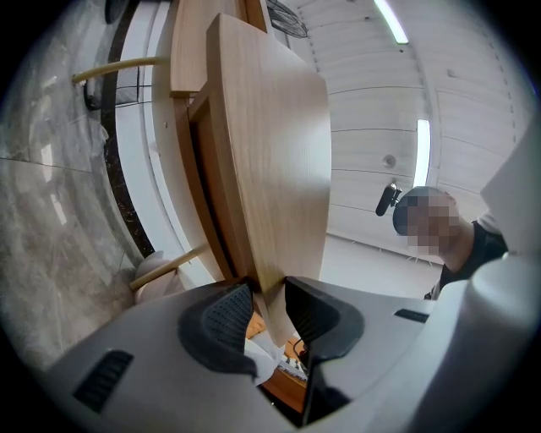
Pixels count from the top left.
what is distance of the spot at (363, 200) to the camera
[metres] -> 2.114 metres
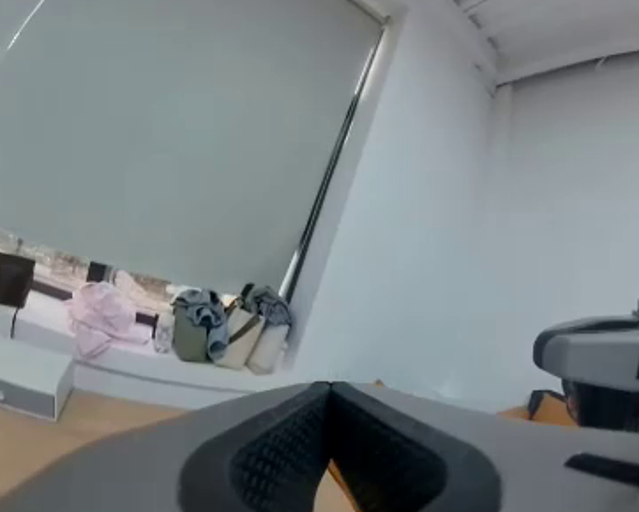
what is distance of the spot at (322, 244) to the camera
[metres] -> 1.261 metres
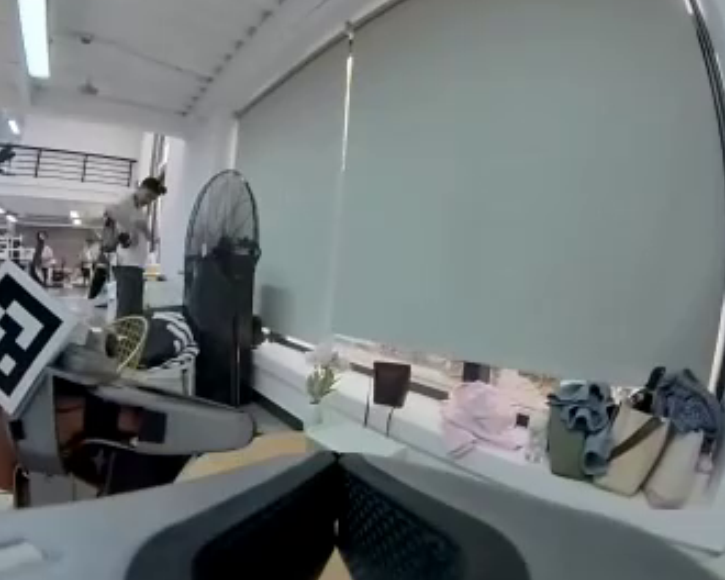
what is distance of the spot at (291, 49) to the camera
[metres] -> 2.149 metres
